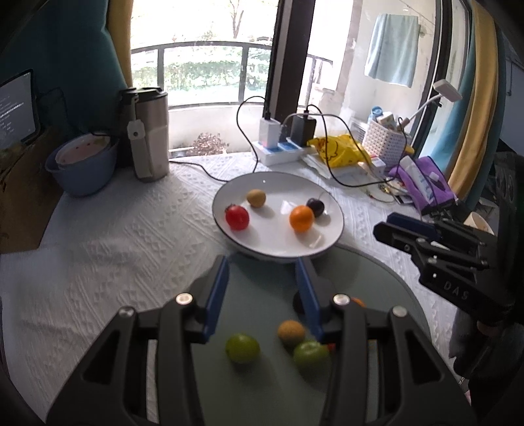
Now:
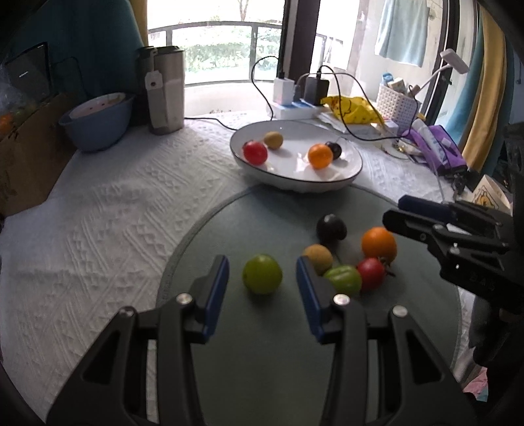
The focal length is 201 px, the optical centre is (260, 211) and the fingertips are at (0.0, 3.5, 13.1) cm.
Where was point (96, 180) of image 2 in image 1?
[86, 234]
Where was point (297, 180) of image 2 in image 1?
[276, 256]
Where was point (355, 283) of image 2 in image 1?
[323, 356]
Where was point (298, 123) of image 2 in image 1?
[282, 174]
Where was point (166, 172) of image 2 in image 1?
[152, 232]
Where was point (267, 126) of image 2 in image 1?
[250, 180]
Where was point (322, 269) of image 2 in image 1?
[294, 343]
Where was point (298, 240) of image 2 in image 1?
[277, 313]
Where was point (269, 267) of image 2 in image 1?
[248, 344]
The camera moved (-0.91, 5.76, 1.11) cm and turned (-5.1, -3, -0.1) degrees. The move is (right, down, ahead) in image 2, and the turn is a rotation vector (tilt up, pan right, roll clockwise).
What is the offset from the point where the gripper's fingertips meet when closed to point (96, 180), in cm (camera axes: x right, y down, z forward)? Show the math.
Match in image 1: (86, 234)
Lens distortion: too large to triangulate
Depth ≈ 21.5 cm
Right of the camera ≈ -23.6 cm
Down from the camera ≈ -4.5 cm
From the fingertips = (right, down, depth) - fingertips = (-23.6, -4.5, 21.5) - (0.0, 3.5, 13.1) = (-23.6, -8.0, 8.4) cm
Between the fingers? no
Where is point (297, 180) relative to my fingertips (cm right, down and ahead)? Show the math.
Match in image 1: (276, 256)
Lens distortion: small
With the camera's turn undone = (276, 256) rotated by (5.1, 3, 0.1) degrees = (286, 238)
Disparity in y = 238 - 180 = 58 px
Pixels from centre = 238 - 211 = 27 px
Depth = (focal length · move down - pixels from centre · move ahead) / disparity = (201 · 5.76 - 27 · 1.11) / 58 = (1157.76 - 29.97) / 58 = 1127.79 / 58 = 19.4 cm
Right of the camera = (x - centre x) · depth / focal length = (297 - 260) · 19.4 / 201 = 3.6 cm
Down from the camera = (y - centre y) · depth / focal length = (180 - 211) · 19.4 / 201 = -3.0 cm
From the fingertips = (right, down, depth) - fingertips = (3.6, -3.0, 19.4) - (0.0, 3.5, 13.1) = (3.6, -6.5, 6.3) cm
Between the fingers? no
